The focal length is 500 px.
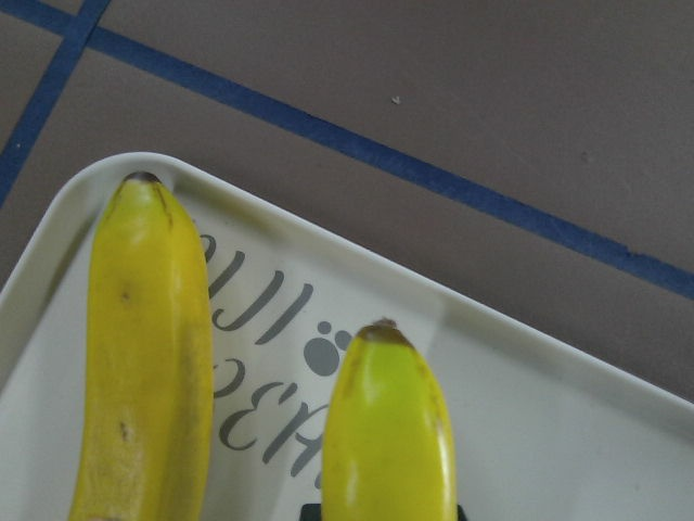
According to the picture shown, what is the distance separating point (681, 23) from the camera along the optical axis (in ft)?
0.695

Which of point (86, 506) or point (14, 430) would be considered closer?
point (86, 506)

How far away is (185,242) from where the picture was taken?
164 millimetres

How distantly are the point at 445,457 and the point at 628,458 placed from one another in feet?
0.297

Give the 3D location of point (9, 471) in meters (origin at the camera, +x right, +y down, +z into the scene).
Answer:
(-0.119, 0.073, 0.176)

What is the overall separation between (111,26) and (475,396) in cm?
20.4

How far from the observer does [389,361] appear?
141mm

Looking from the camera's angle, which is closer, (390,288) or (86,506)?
(86,506)

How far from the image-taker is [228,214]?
0.191 m

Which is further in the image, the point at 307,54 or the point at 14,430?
the point at 307,54

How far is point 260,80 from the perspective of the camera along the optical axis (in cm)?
20.2

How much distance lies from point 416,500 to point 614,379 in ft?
0.316

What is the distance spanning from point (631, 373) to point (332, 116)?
152 mm

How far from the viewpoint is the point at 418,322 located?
0.620 feet

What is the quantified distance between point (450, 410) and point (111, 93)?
0.179 meters

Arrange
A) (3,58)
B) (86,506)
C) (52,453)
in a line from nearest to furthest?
(86,506) → (52,453) → (3,58)

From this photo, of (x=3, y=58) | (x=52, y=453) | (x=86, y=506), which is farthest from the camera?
(x=3, y=58)

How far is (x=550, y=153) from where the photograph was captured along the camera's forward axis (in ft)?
0.663

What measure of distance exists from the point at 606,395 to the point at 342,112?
14.8 cm

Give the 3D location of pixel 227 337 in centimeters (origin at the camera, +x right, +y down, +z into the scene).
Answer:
(-4.4, 2.7, 18.6)

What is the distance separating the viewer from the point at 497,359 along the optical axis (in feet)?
0.617

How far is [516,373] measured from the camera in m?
0.188

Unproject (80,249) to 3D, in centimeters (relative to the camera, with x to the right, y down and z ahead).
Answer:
(-9.9, -0.5, 18.8)
